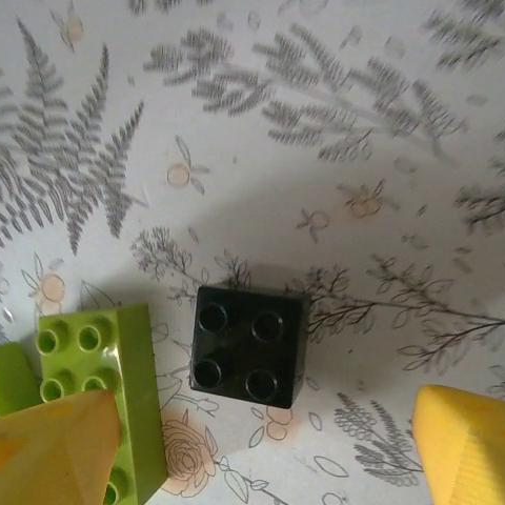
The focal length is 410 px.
fingertips to the lime-green bricks at (99,346) under 4 cm? no
